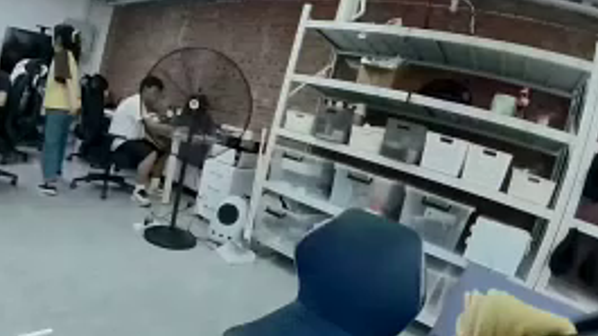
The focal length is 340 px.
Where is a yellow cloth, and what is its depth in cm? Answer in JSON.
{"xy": [497, 325], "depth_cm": 19.5}
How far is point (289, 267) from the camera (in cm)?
271.9
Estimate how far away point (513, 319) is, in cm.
19.4
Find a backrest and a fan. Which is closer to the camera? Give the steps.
Backrest: pixel (362, 264), depth ≈ 111.5 cm
Fan: pixel (206, 89), depth ≈ 238.0 cm
Comparison: 111.5 < 238.0
Closer: backrest
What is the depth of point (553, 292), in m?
1.675
